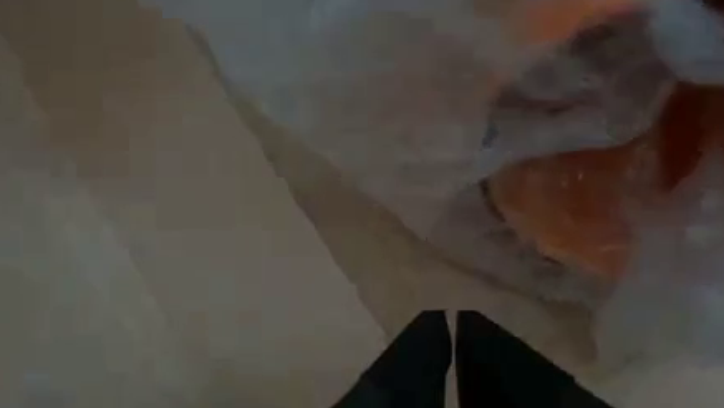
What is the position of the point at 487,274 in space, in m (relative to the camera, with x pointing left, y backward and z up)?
(-0.035, -0.146, -0.020)

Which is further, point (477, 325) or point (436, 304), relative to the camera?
point (436, 304)

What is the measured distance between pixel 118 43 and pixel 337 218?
7.8 centimetres

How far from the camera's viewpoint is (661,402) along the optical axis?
0.475ft

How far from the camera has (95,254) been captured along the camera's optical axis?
0.428ft

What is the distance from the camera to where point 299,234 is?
14.2 cm

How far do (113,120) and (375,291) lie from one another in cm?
8.2

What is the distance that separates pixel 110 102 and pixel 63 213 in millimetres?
33

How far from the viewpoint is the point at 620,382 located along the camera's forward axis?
146mm

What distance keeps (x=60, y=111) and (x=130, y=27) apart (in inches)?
1.31

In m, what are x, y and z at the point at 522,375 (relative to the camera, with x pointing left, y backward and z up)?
(-0.022, -0.071, -0.024)

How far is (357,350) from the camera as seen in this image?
13.1cm

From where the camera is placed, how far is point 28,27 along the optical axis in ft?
0.505

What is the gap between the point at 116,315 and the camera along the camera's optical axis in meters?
0.125

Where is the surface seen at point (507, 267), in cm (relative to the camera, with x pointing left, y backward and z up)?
(-4.0, -14.5, -1.8)

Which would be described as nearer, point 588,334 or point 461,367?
point 461,367

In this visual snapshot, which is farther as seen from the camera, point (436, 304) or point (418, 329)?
point (436, 304)

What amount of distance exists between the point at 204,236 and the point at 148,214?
15 millimetres

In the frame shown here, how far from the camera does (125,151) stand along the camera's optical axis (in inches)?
5.63

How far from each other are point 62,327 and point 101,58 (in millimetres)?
74

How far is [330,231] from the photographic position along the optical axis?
0.147 meters
